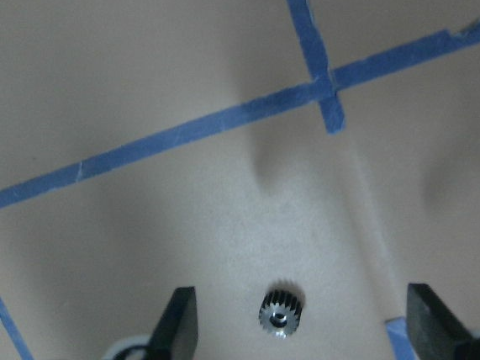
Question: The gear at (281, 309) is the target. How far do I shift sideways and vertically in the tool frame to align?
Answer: 0.3 in left / 1.0 in down

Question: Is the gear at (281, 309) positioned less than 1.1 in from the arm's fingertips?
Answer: nope

